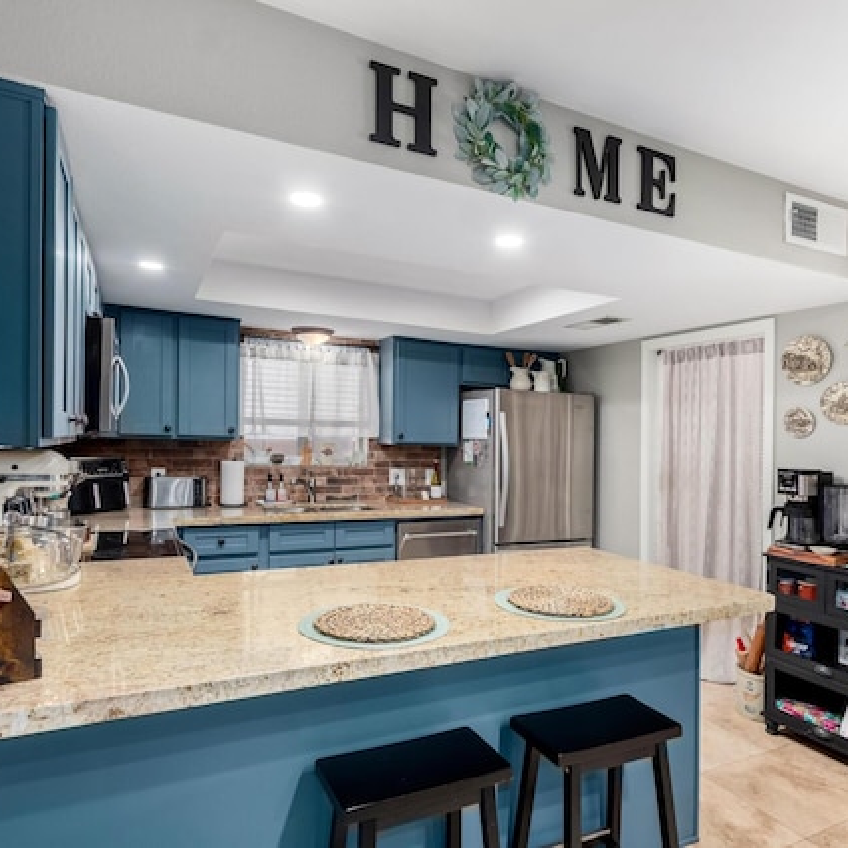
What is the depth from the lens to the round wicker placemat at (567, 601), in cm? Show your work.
Opposite edges: (507, 597), (615, 606)
True span parallel to the image plane ≈ 32.8 cm
Span in pixels = √((615 − 507)² + (606 − 597)²) = 108 px
Focal length ≈ 620 px
Depth = focal length × true span ÷ span in pixels = 620 × 32.8 ÷ 108 = 188.3 cm
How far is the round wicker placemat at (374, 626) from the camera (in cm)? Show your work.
Opposite edges: (312, 623), (436, 623)
True span parallel to the image plane ≈ 32.4 cm
Span in pixels = 436 − 312 = 124 px
Depth = focal length × true span ÷ span in pixels = 620 × 32.4 ÷ 124 = 162.0 cm
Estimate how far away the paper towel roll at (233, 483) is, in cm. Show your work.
Opposite edges: (232, 459), (232, 507)
True span parallel to the image plane ≈ 33.0 cm
Span in pixels = 507 − 459 = 48 px
Depth = focal length × true span ÷ span in pixels = 620 × 33.0 ÷ 48 = 426.2 cm
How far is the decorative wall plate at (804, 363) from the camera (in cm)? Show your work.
Opposite edges: (781, 359), (833, 359)
True span parallel to the image plane ≈ 29.0 cm
Span in pixels = 833 − 781 = 52 px
Depth = focal length × true span ÷ span in pixels = 620 × 29.0 ÷ 52 = 345.8 cm
